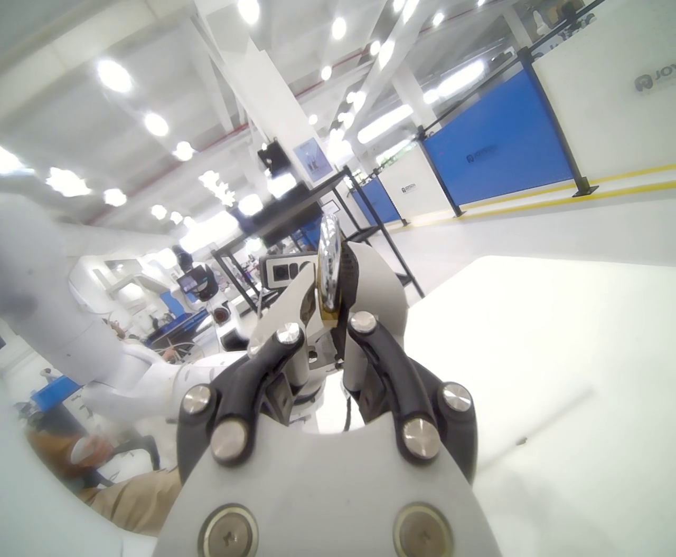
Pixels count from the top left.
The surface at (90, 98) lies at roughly 2.6m from the camera.
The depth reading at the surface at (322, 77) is 4.4m.
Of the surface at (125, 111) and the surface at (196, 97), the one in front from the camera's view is the surface at (125, 111).
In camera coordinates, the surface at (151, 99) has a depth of 3.1m.
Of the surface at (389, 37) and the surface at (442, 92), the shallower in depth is the surface at (389, 37).
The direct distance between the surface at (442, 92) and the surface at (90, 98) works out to 5.9m.
